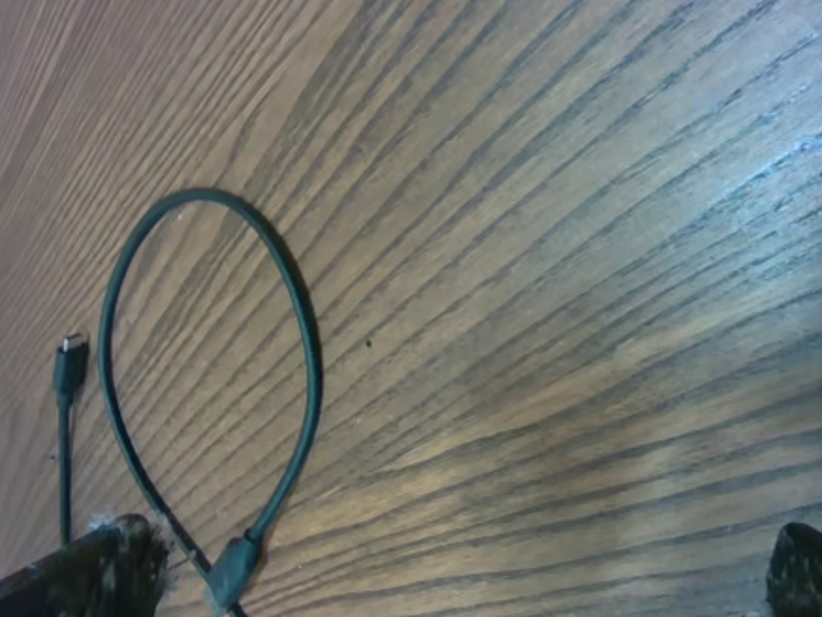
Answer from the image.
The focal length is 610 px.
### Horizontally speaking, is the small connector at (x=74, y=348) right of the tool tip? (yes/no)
no

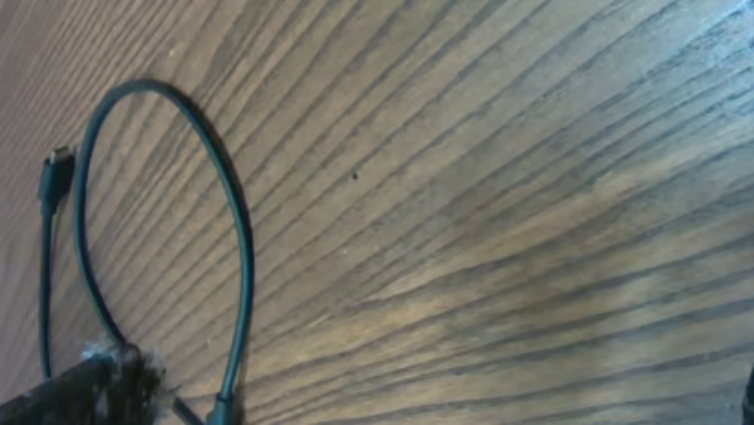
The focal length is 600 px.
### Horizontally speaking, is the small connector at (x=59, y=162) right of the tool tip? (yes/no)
no

